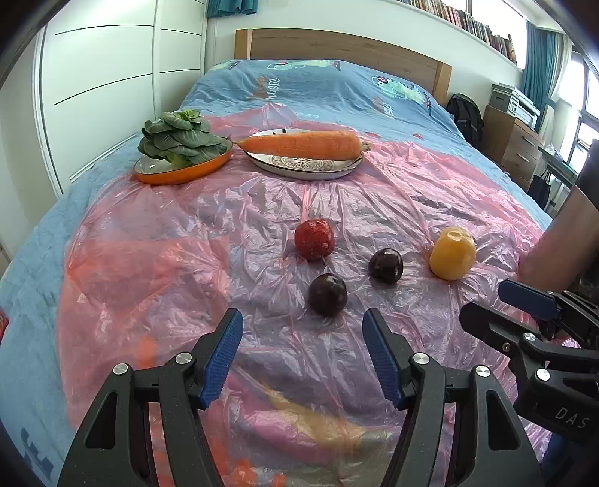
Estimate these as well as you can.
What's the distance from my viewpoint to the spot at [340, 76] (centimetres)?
79.9 centimetres.
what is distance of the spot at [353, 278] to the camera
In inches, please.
7.0 inches.
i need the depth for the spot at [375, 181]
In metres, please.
0.299 metres.
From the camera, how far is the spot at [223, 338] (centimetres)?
8.9 centimetres.
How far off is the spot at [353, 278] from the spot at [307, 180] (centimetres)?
15.8 centimetres.
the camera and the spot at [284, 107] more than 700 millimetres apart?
No.
